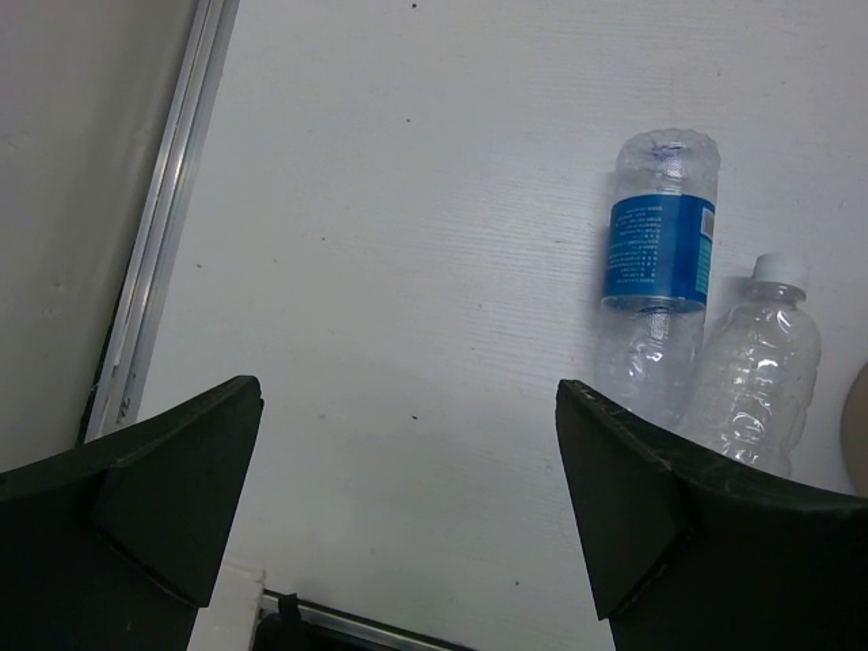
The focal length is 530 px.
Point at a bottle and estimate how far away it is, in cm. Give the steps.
Pixel: (655, 292)
Edge pixels: (607, 272), (707, 282)
Size in pixels = √((707 − 607)² + (282 − 272)²) = 100 px
Actual size ≈ 5.8 cm
Depth = focal length × actual size ÷ size in pixels = 530 × 5.8 ÷ 100 = 30.7 cm
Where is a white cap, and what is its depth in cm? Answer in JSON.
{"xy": [776, 267], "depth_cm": 32.4}
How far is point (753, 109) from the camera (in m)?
0.38
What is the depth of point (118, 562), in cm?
8.4
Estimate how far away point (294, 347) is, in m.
0.42
